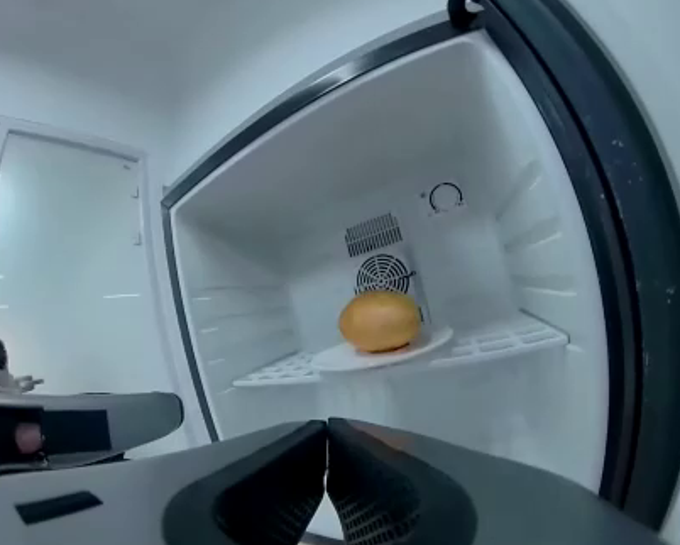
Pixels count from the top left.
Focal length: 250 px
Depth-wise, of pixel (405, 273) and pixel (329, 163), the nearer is pixel (329, 163).
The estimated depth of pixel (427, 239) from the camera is 36.4 cm.
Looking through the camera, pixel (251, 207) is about 35.0 cm away.
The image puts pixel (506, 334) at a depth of 21.7 cm.
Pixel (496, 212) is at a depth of 28.9 cm.
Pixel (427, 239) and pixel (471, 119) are 17.3 cm apart.
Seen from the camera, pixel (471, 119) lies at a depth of 23.3 cm.
